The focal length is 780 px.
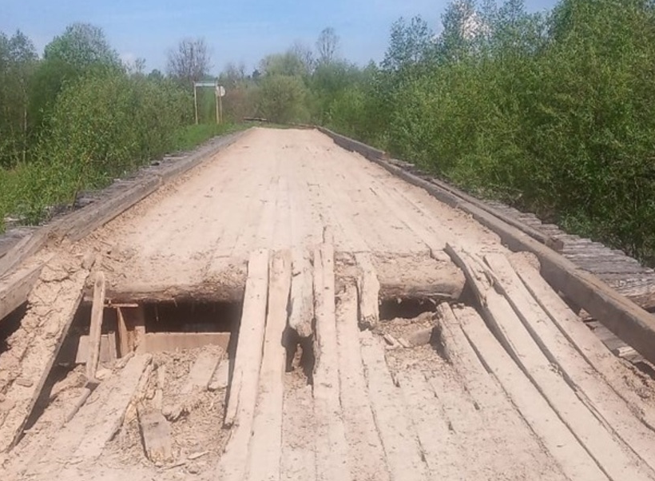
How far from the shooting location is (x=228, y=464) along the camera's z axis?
12.6 ft

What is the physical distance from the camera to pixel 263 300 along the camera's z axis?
5729mm

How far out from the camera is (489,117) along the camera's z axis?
1401 cm

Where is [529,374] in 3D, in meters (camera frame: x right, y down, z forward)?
(1.23, 0.82, 4.78)

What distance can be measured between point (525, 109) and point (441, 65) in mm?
11866

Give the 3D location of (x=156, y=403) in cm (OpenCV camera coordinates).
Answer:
(-111, 105, 496)

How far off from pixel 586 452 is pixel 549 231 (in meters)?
4.31

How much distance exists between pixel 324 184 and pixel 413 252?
6.51 m

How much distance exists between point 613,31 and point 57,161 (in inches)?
381

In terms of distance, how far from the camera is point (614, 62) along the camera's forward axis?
11188 mm

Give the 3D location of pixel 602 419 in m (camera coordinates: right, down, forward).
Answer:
(1.48, 0.96, 4.22)

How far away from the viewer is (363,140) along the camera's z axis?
32.5 meters

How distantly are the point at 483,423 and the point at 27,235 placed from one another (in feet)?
14.8

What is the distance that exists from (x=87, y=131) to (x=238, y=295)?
38.6 feet

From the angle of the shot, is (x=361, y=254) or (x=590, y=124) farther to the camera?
(x=590, y=124)

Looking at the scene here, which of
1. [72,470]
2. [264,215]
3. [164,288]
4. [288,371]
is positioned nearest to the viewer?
[72,470]

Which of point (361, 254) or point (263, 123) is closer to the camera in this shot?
point (361, 254)

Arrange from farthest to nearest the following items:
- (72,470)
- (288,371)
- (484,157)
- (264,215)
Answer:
(484,157), (264,215), (288,371), (72,470)

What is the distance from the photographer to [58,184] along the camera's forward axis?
13.0 m

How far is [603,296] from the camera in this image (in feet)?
17.8

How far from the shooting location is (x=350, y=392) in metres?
4.62

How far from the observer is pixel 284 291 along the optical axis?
5.85m

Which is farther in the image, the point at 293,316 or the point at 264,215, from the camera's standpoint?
the point at 264,215
